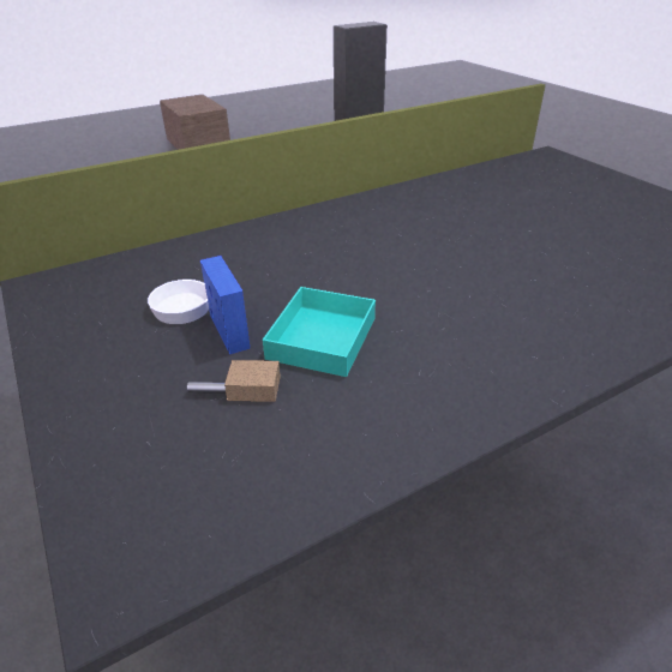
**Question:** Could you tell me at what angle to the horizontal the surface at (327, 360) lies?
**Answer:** 90 deg

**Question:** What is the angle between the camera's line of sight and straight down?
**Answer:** 53 deg

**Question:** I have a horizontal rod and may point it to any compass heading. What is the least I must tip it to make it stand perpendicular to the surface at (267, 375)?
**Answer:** 90 deg

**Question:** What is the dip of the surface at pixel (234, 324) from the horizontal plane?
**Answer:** 90 deg

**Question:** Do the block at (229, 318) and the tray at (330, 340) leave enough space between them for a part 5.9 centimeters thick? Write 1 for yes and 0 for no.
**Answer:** 0

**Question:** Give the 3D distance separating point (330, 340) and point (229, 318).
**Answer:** 19.1 centimeters

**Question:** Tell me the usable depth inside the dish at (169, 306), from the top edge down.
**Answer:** 2.7 centimeters

